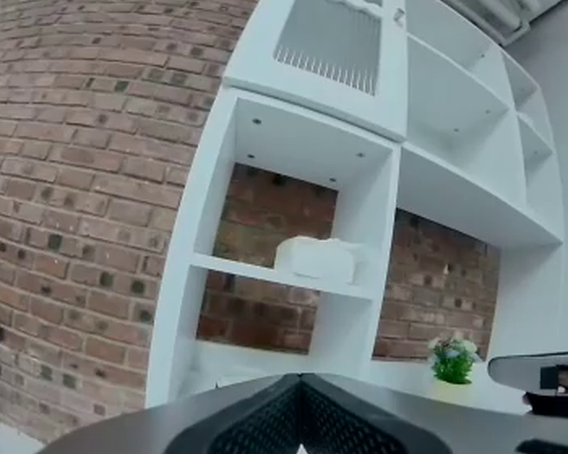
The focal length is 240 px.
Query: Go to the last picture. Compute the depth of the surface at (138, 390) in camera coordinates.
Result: 19.2 inches.
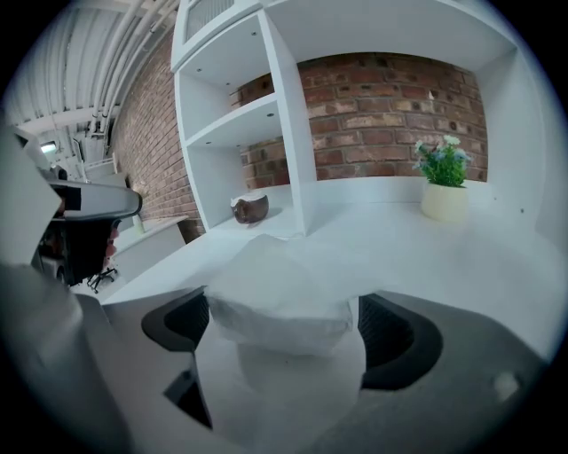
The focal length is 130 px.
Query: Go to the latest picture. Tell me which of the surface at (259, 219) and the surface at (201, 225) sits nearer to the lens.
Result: Should be the surface at (259, 219).
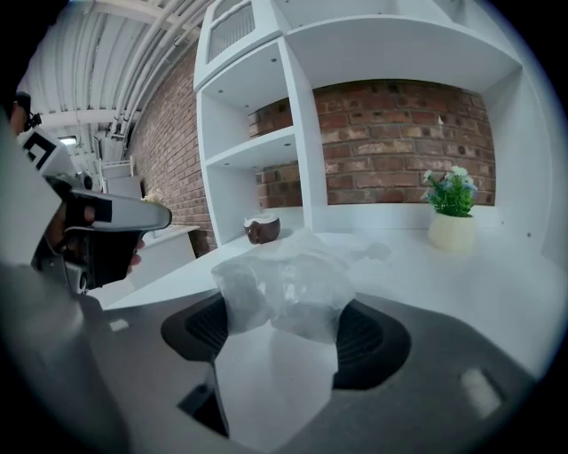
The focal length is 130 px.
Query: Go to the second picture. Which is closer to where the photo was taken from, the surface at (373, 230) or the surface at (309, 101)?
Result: the surface at (373, 230)
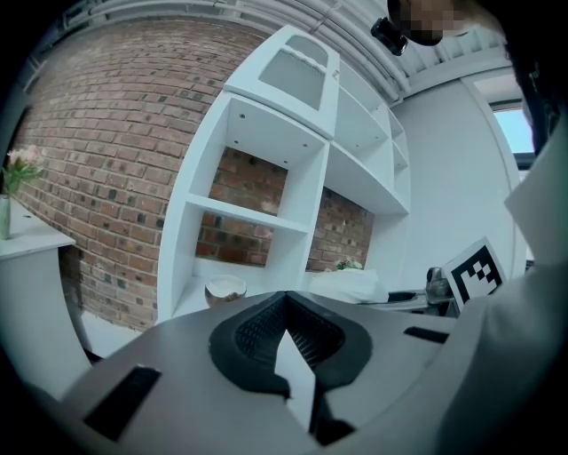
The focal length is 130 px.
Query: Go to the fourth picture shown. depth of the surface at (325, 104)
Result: I'd estimate 11.7 inches.
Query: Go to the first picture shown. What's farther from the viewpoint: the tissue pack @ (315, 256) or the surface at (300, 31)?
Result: The surface at (300, 31), it's more distant.
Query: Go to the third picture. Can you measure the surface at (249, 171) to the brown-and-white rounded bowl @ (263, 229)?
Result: Just about 10.7 inches.
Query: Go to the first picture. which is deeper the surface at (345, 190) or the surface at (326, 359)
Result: The surface at (345, 190).
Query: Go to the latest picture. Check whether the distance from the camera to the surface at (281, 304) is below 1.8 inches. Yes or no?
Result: no
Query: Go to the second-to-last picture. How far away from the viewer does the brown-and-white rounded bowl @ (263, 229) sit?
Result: Approximately 12.8 inches.
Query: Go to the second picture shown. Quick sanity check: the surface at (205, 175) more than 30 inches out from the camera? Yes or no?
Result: no
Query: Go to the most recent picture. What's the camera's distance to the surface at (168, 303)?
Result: The camera is 7.2 inches from the surface at (168, 303).
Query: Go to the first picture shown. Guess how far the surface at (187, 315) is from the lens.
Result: I'd estimate 12.9 inches.
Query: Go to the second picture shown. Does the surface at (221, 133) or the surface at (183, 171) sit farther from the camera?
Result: The surface at (183, 171) is the farther one.
